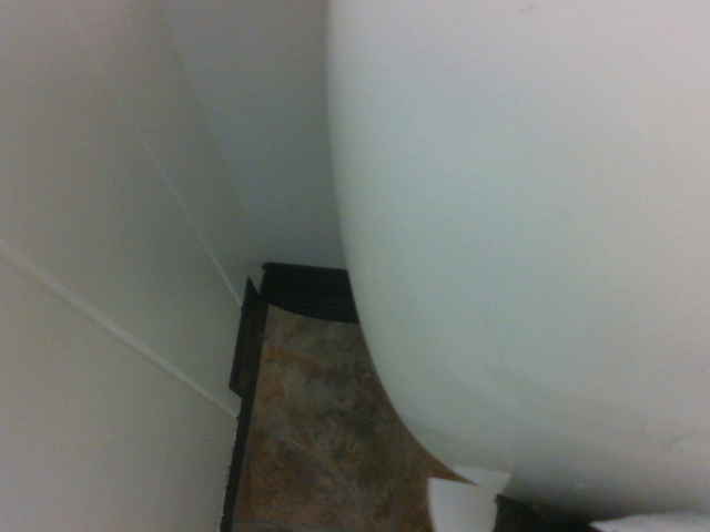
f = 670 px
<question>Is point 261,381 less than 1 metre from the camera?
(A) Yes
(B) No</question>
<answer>(A) Yes</answer>
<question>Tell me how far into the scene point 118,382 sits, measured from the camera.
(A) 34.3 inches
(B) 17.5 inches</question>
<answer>(B) 17.5 inches</answer>
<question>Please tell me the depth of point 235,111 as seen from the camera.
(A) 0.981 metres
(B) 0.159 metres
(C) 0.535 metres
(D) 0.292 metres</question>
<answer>(C) 0.535 metres</answer>
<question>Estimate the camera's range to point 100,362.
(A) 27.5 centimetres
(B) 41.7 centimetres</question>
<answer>(B) 41.7 centimetres</answer>
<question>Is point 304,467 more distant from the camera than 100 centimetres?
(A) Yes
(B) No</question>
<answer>(B) No</answer>
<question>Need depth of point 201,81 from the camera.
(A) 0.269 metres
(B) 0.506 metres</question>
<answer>(B) 0.506 metres</answer>
